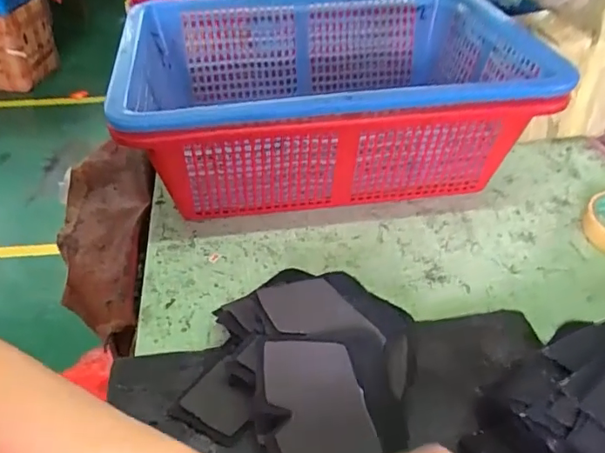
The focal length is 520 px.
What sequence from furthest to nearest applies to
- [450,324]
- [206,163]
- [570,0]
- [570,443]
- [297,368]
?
1. [570,0]
2. [206,163]
3. [450,324]
4. [297,368]
5. [570,443]

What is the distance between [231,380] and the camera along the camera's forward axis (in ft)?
1.091

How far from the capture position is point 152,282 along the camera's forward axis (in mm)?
443

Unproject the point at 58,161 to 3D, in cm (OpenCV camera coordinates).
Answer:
(-98.9, -26.5, 208.0)

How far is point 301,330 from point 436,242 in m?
0.208

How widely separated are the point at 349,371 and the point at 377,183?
24.6cm

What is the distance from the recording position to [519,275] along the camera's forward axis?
1.533 ft

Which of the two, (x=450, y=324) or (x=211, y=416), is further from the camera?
(x=450, y=324)

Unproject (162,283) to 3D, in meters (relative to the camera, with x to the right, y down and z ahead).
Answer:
(-0.121, 0.049, 0.443)

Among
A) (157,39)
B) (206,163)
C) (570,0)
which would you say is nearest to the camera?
(206,163)

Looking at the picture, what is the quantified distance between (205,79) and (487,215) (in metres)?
0.386

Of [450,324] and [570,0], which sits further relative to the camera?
[570,0]

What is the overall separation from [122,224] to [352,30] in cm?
37.8

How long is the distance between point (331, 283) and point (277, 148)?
14.0 cm

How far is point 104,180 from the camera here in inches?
23.75

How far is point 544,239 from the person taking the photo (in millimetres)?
501

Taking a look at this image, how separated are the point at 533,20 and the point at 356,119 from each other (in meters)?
0.345

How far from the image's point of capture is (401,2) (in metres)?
0.656

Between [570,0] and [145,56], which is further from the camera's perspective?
[145,56]

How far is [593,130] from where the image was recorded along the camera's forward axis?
0.635 m

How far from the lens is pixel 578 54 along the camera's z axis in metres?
0.568

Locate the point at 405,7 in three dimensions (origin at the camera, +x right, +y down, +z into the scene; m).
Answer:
(0.129, -0.275, 0.658)

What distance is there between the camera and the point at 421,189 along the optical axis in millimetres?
532
